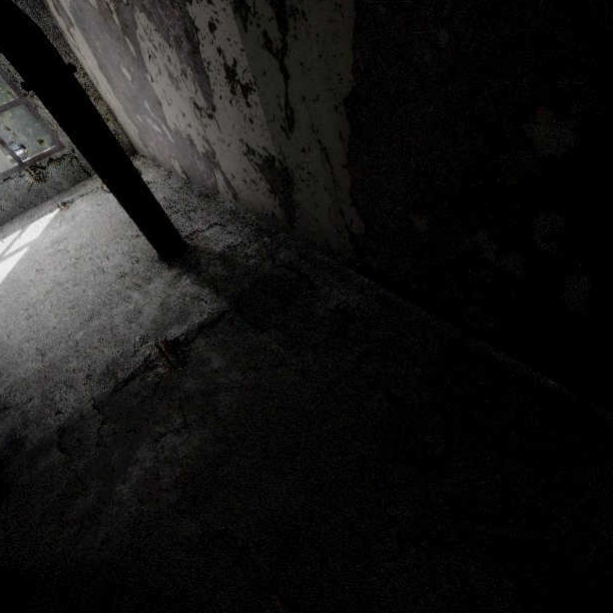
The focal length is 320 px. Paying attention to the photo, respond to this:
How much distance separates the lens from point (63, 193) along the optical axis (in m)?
10.4

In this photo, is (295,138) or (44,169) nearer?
(295,138)

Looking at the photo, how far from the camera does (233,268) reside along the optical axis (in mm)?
6017

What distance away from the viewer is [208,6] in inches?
148

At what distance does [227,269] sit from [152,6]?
13.0 feet

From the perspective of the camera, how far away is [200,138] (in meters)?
6.42

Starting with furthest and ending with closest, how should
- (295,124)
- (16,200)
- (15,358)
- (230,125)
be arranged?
(16,200)
(15,358)
(230,125)
(295,124)

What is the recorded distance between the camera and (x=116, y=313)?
598 centimetres

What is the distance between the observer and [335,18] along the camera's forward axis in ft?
8.88

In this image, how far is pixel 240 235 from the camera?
664cm

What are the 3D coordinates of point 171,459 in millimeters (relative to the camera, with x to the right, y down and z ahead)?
(-1672, 1883, 3965)

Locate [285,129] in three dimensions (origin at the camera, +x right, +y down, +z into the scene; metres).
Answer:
(-0.28, -2.31, 4.18)

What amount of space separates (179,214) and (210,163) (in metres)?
1.59

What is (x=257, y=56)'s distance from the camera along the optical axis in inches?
145

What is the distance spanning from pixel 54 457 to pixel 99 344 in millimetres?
1846

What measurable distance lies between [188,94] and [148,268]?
333 cm

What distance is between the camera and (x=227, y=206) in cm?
750

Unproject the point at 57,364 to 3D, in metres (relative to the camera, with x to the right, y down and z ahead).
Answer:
(-4.26, 0.98, 5.48)

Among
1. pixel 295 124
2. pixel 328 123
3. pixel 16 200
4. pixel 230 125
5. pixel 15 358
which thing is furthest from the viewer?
pixel 16 200

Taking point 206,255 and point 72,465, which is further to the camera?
point 206,255

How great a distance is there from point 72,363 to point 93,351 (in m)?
0.37

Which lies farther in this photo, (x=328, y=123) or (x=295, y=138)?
(x=295, y=138)

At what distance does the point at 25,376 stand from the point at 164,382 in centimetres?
280
